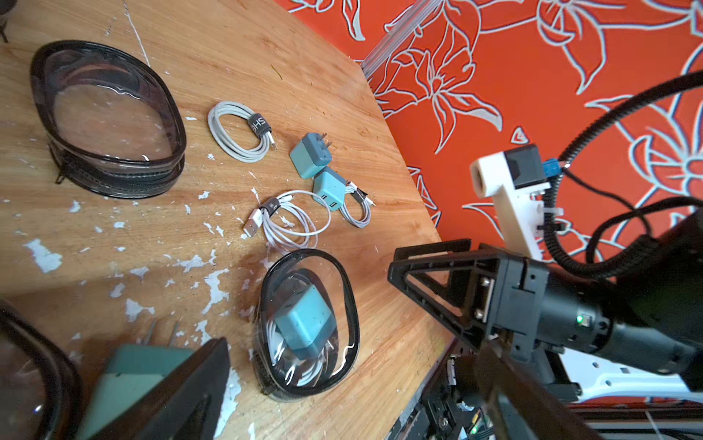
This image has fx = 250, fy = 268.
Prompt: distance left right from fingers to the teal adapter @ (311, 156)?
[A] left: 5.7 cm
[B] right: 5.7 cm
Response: [A] left: 5.7 cm

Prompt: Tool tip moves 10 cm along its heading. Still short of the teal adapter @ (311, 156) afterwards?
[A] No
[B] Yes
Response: [B] Yes

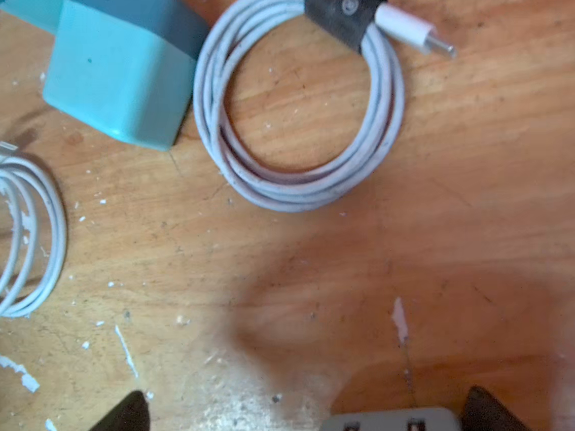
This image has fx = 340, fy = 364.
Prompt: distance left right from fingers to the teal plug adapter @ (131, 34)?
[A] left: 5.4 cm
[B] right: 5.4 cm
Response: [A] left: 5.4 cm

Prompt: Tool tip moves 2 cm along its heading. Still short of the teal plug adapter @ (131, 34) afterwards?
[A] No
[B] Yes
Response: [B] Yes

